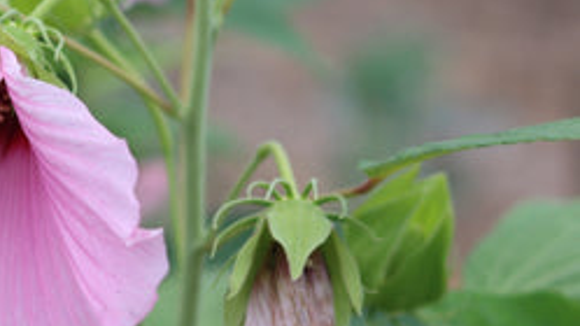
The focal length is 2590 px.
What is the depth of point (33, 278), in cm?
51.8
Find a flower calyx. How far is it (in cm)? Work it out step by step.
Location: (290, 238)
Edge pixels: (229, 201), (362, 303)
Apparent size = √((362 - 229)² + (303 - 201)²) = 168 px
Actual size ≈ 3.3 cm
Distance = focal length × actual size / apparent size = 2590 × 3.3 / 168 = 50.9 cm
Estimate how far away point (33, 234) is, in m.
0.53
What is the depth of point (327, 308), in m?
0.51
